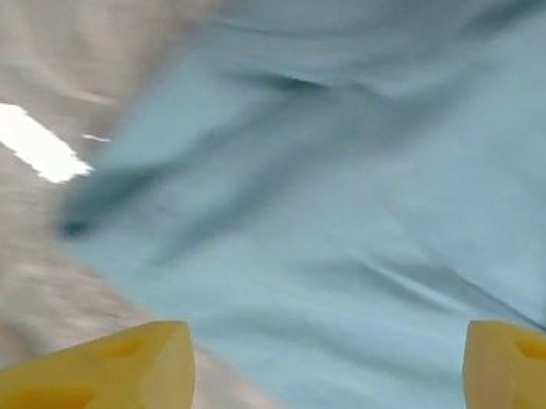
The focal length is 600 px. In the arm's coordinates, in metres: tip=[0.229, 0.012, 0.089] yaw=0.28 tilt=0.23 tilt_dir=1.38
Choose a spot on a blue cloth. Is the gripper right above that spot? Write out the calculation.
Blue cloth: at (530, 122)
Spot straight below the gripper: (298, 185)
Error right in the image ~ 0.067 m
Error up in the image ~ 0.017 m
Image right, in the arm's axes = (cos(yaw), sin(yaw)) = (cos(0.28), sin(0.28)) = (0.961, 0.276)
Image up, in the arm's axes = (-sin(yaw), cos(yaw)) = (-0.276, 0.961)
Move = error right * image right + error up * image up = 0.067 * (0.961, 0.276) + 0.017 * (-0.276, 0.961) = (0.060, 0.035) m
Target = tip + move = (0.229, 0.012) + (0.060, 0.035) = (0.289, 0.047) m
Length of the move = sqrt(0.060**2 + 0.035**2) = 0.069 m
Lined up (within 0.02 m)? 0.069 >= 0.02, so no
